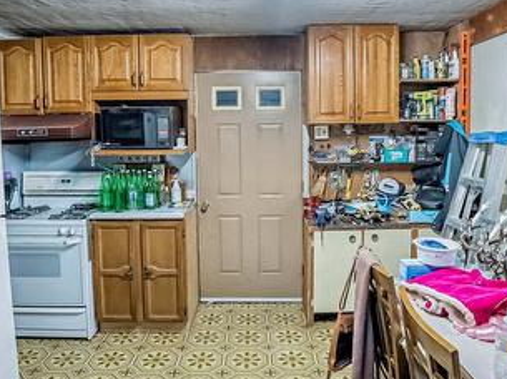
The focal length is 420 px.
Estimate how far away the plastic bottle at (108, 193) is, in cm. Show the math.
Opposite edges: (107, 170), (107, 210)
Actual size ≈ 33.7 cm
Size in the image = 210 - 170 = 40 px
Distance from the camera = focal length × actual size / size in the image = 420 × 33.7 / 40 = 353.9 cm
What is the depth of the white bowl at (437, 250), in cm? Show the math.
Opposite edges: (415, 249), (460, 249)
Actual size ≈ 22.2 cm
Size in the image = 460 - 415 = 45 px
Distance from the camera = focal length × actual size / size in the image = 420 × 22.2 / 45 = 207.2 cm
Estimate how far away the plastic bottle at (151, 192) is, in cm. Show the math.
Opposite edges: (151, 171), (151, 209)
Actual size ≈ 32.0 cm
Size in the image = 209 - 171 = 38 px
Distance from the camera = focal length × actual size / size in the image = 420 × 32.0 / 38 = 353.7 cm
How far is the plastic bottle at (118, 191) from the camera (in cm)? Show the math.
Opposite edges: (119, 170), (119, 211)
Actual size ≈ 33.9 cm
Size in the image = 211 - 170 = 41 px
Distance from the camera = focal length × actual size / size in the image = 420 × 33.9 / 41 = 347.3 cm
